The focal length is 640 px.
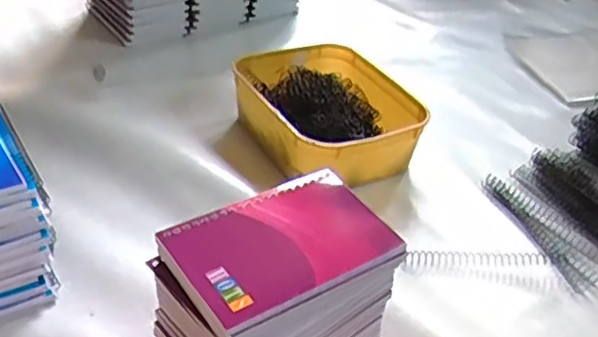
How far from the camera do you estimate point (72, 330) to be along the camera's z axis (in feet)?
1.61

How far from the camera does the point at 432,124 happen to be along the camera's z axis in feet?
2.69

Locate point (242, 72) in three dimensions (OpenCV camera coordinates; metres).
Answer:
(-0.064, -0.108, 0.730)

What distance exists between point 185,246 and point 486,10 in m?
0.91

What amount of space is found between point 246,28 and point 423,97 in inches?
11.57

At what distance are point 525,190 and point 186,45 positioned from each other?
19.97 inches

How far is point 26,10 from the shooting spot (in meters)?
0.95

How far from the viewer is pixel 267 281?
1.166 feet

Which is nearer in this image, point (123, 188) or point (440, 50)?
point (123, 188)

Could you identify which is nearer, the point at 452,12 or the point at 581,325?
the point at 581,325

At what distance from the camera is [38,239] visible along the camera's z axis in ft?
1.57

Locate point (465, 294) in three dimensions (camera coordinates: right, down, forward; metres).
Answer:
(0.148, 0.112, 0.570)

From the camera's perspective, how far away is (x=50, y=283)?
515 millimetres

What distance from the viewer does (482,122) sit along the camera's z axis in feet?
2.73

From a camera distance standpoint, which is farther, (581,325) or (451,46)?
(451,46)

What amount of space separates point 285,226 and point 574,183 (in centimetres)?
43.2

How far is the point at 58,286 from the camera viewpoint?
1.713ft

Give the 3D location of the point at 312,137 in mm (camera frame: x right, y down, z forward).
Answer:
(13, -29, 624)

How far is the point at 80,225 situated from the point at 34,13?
491 mm

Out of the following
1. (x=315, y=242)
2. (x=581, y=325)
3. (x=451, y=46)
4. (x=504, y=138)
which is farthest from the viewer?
(x=451, y=46)

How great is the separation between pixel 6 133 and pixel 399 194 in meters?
0.38

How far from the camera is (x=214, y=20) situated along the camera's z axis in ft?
3.09

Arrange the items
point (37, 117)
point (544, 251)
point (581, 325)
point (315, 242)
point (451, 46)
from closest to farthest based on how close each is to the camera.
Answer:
point (315, 242)
point (581, 325)
point (544, 251)
point (37, 117)
point (451, 46)
